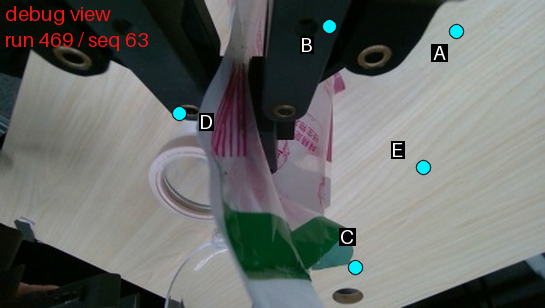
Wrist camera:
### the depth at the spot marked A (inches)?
Somewhere near 8.9 inches.

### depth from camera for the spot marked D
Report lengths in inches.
Around 3.1 inches.

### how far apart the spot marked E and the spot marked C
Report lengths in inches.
Just about 7.6 inches.

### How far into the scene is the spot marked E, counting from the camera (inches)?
11.9 inches.

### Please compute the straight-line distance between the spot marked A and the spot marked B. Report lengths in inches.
Somewhere around 9.3 inches.

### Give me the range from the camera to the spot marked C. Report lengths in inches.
Depth: 16.2 inches.

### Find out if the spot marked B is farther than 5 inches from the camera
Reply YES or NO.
NO

